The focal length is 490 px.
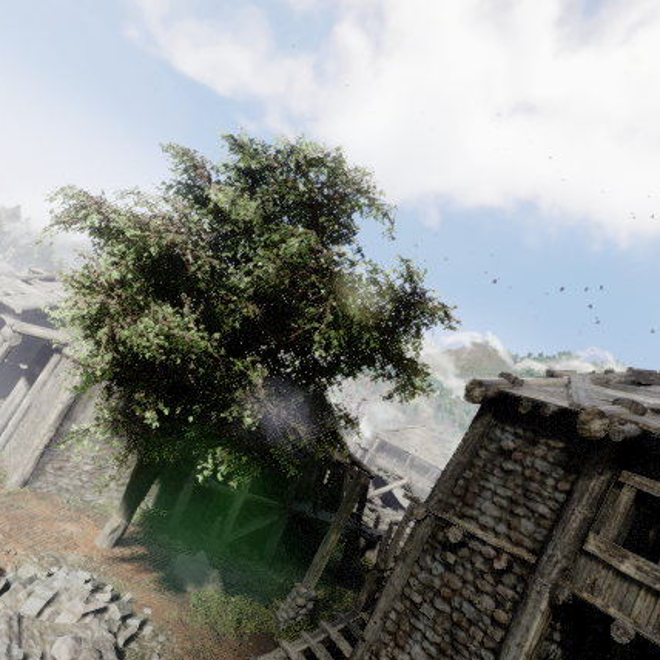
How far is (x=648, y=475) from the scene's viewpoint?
27.1 feet

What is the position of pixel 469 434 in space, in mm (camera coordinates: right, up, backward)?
(3040, -2291, -10716)

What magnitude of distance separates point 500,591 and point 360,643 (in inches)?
126

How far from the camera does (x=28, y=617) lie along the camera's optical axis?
908 centimetres

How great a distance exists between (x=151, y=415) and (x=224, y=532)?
12527mm

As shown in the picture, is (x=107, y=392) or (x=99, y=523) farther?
(x=99, y=523)

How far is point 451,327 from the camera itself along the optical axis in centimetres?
1438

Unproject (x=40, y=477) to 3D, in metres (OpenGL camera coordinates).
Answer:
(-10.61, -5.43, -17.85)

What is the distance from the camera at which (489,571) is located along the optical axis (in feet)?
29.4

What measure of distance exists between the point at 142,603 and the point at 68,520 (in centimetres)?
540

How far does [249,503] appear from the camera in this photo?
22780 mm

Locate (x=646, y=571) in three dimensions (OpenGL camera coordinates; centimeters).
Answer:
(483, -370, -745)

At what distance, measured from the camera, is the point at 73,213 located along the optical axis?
558 inches

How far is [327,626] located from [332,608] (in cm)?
559

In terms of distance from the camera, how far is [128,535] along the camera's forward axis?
16.2 m

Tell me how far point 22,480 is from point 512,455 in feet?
54.4

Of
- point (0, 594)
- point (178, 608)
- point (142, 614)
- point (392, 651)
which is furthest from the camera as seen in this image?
point (178, 608)

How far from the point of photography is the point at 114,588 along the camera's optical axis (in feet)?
41.0

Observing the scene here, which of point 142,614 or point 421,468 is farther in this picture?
point 421,468

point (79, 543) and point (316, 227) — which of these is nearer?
point (316, 227)

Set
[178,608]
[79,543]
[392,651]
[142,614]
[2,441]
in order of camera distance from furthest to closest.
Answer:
[2,441] > [79,543] > [178,608] > [142,614] > [392,651]

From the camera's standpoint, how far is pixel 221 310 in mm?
12871

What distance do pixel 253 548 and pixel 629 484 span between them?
706 inches
